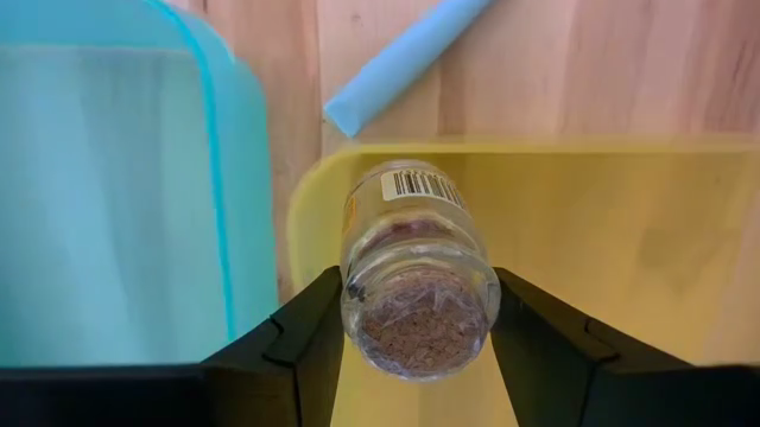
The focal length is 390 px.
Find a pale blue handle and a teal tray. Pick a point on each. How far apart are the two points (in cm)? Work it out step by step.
Pale blue handle: at (398, 59), depth ~ 13.5 cm
Teal tray: at (113, 178), depth ~ 14.9 cm
Offset across the image ~ 11.8 cm
Depth offset = 14.9 - 13.5 = 1.4 cm
Total distance = sqrt(offset across the image**2 + depth offset**2) = sqrt(11.8**2 + 1.4**2) = 11.9 cm
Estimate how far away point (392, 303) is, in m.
0.081
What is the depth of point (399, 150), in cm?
14.9
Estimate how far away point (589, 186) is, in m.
0.156
